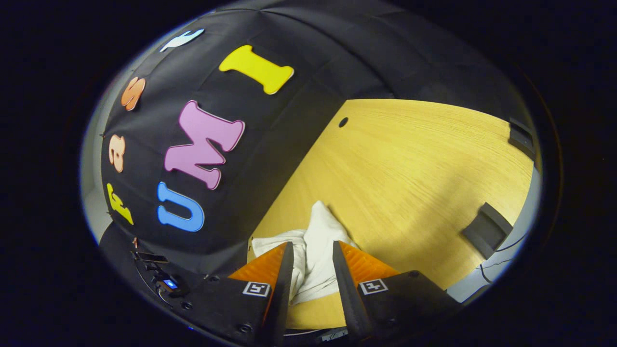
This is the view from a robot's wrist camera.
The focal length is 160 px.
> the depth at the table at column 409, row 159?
25.0 cm from the camera.
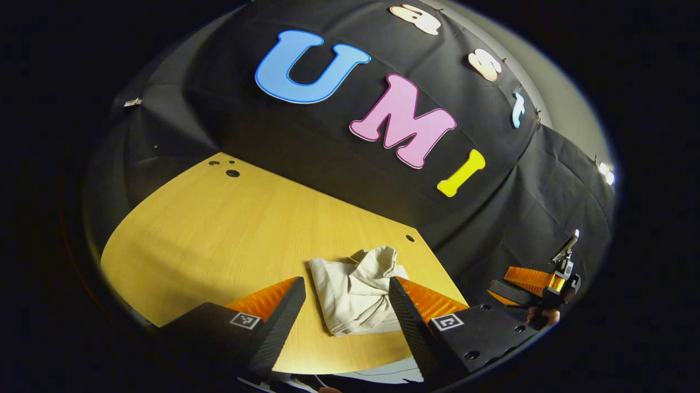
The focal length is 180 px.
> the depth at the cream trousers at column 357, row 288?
31.5 cm from the camera.
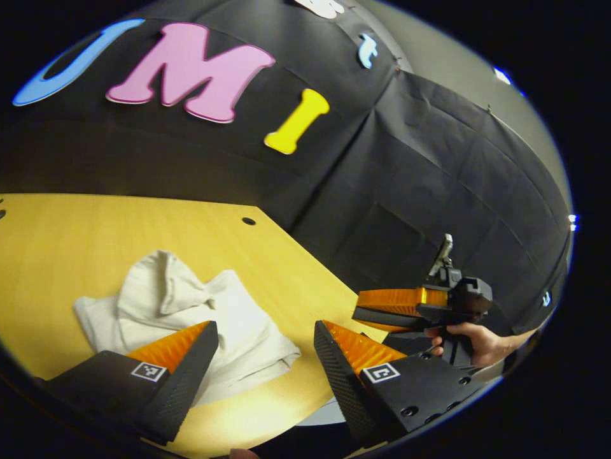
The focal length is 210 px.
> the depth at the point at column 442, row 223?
88.6 cm from the camera.
